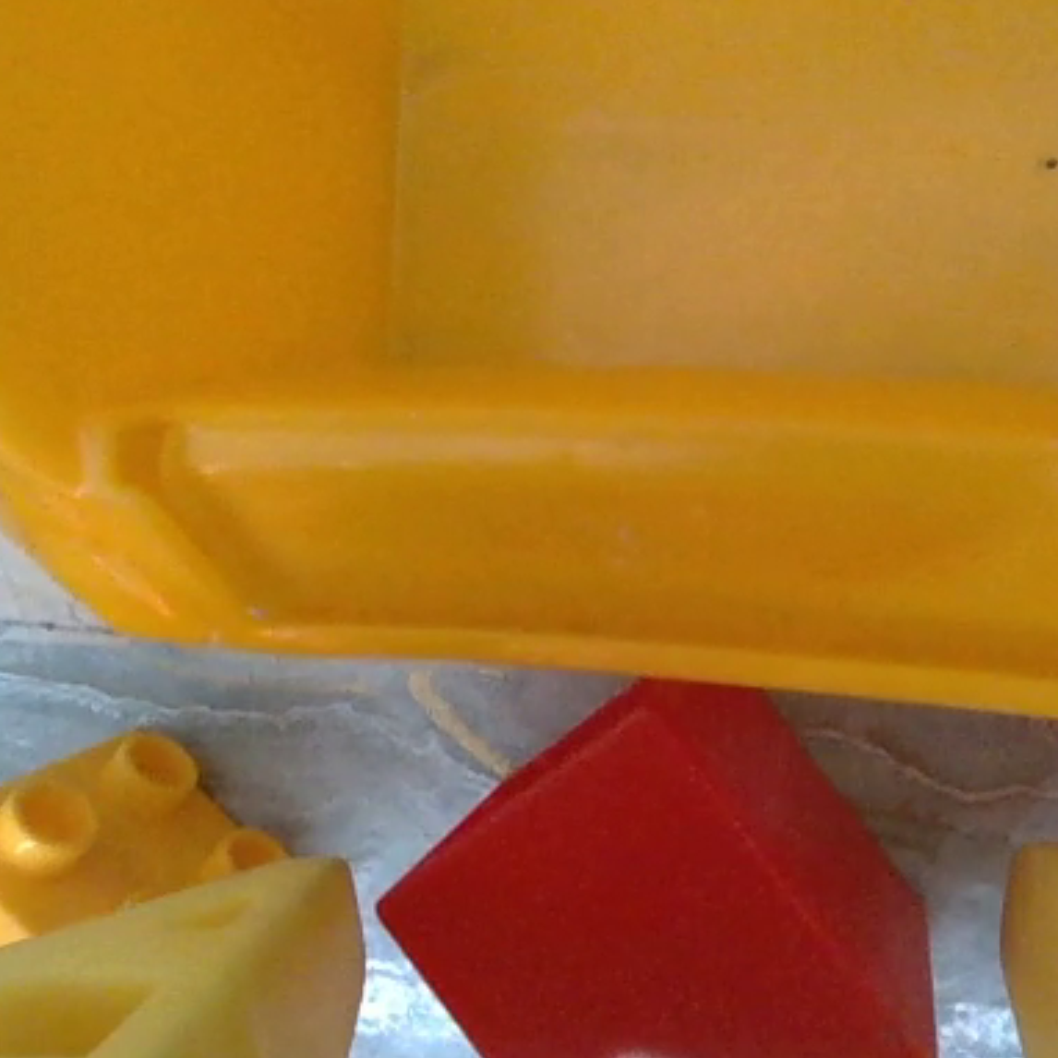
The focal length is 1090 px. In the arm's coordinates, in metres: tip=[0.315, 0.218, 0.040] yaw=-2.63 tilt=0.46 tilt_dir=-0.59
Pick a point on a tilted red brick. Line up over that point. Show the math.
Tilted red brick: at (643, 893)
Spot straight below the gripper: (683, 903)
Gap right in the picture ≈ -0.002 m
Gap up in the picture ≈ 0.003 m
Picture right, in the arm's axes = (cos(yaw), sin(yaw)) = (cos(-2.63), sin(-2.63)) = (-0.872, -0.490)
Picture up, in the arm's axes = (-sin(yaw), cos(yaw)) = (0.490, -0.872)
Move = gap right × picture right + gap up × picture up = -0.002 × (-0.872, -0.490) + 0.003 × (0.490, -0.872) = (0.003, -0.002) m
Goal = tip + move = (0.315, 0.218) + (0.003, -0.002) = (0.318, 0.216) m
Distance to move = √(0.003² + (-0.002)²) = 0.004 m
Lined up already (within 0.02 m)? 0.004 < 0.02, so yes
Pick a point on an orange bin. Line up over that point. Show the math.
Orange bin: at (835, 524)
Spot straight below the gripper: (683, 903)
Gap right in the picture ≈ 0.015 m
Gap up in the picture ≈ 0.034 m
Picture right, in the arm's axes = (cos(yaw), sin(yaw)) = (cos(-2.63), sin(-2.63)) = (-0.872, -0.490)
Picture up, in the arm's axes = (-sin(yaw), cos(yaw)) = (0.490, -0.872)
Move = gap right × picture right + gap up × picture up = 0.015 × (-0.872, -0.490) + 0.034 × (0.490, -0.872) = (0.004, -0.037) m
Goal = tip + move = (0.315, 0.218) + (0.004, -0.037) = (0.319, 0.181) m
Distance to move = √(0.004² + (-0.037)²) = 0.037 m
Lined up already (within 0.02 m)? 0.037 ≥ 0.02, so no
